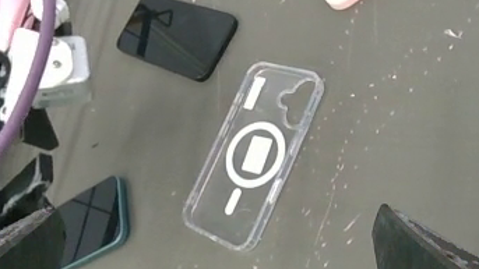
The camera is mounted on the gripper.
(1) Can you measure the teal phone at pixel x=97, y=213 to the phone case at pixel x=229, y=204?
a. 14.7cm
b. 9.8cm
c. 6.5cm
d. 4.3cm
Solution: a
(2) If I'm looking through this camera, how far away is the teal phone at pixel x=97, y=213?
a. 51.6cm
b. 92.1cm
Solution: a
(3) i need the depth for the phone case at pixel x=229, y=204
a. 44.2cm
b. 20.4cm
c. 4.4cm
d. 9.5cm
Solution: a
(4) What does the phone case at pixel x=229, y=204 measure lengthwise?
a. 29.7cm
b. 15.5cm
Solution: b
